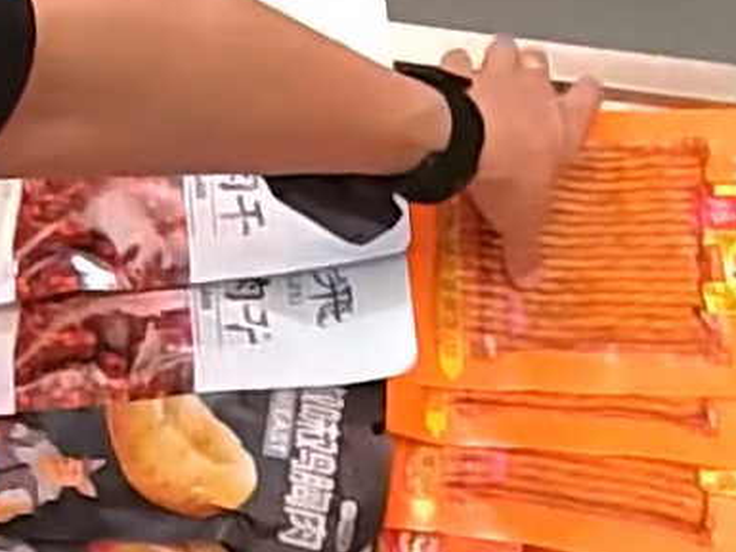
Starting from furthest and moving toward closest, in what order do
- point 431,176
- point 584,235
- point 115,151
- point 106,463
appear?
1. point 584,235
2. point 106,463
3. point 431,176
4. point 115,151

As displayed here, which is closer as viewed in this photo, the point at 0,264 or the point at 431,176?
the point at 431,176

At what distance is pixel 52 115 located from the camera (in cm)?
34.2

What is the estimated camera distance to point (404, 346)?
23.64 inches

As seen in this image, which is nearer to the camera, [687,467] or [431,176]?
[431,176]

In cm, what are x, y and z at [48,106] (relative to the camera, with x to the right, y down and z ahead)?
(-9.4, -5.0, 34.0)

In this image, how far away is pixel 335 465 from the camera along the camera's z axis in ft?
1.946

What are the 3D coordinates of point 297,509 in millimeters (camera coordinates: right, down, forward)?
(-36, 117, 571)

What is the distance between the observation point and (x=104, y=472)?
580mm

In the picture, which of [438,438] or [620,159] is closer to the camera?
[438,438]

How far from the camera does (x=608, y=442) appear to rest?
617 mm

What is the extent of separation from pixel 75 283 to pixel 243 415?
11.5 centimetres

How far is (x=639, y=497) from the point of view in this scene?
23.99 inches

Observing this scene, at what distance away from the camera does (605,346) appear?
2.072ft

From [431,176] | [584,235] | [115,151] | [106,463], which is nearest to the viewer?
[115,151]

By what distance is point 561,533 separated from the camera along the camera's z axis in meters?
0.600

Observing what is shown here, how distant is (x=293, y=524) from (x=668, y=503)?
199 millimetres

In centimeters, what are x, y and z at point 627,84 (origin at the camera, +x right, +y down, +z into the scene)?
(14.8, -10.8, 67.5)

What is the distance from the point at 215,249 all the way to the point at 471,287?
141mm

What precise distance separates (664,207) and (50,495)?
0.371m

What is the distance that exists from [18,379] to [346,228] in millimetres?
204

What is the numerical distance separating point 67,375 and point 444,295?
206mm

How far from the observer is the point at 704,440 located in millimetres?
620
